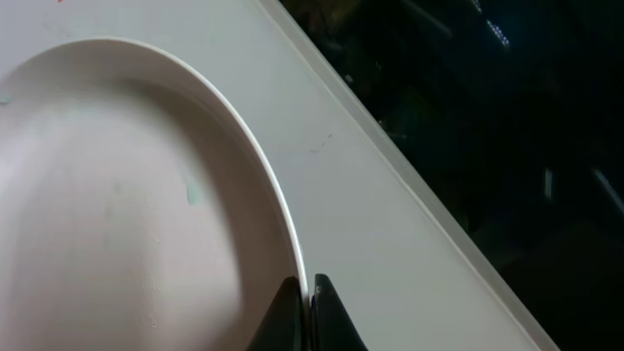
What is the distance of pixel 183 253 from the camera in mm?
127

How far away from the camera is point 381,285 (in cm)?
51.6

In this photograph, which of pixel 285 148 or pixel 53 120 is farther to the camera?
pixel 285 148

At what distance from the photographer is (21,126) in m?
0.138

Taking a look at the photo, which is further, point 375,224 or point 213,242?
point 375,224

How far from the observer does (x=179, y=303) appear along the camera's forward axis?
0.412 ft

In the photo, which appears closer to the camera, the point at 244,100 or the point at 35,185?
the point at 35,185

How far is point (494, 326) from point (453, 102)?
332 mm

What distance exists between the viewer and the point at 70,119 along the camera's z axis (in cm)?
13.8

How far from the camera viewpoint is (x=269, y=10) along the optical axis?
485 millimetres

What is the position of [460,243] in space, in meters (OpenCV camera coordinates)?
(0.213, 0.098, 0.528)

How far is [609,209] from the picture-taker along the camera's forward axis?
0.573 metres

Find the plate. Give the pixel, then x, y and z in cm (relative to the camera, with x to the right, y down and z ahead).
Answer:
(113, 219), at (-7.4, 1.6, 13.3)

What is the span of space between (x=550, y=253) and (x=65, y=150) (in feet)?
2.172

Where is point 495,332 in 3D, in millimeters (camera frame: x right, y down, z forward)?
(265, 227, 532)

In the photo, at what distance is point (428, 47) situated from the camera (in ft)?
1.762

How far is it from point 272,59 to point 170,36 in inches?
5.45

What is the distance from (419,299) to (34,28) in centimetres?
64.8
